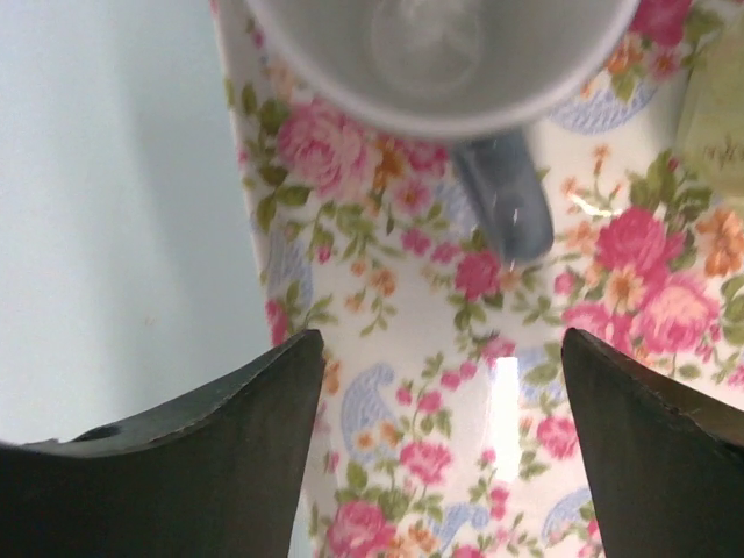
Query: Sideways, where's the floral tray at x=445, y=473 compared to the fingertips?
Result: right 0.1 cm
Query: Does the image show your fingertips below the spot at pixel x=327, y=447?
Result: no
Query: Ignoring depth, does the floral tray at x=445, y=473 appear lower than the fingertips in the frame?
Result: yes
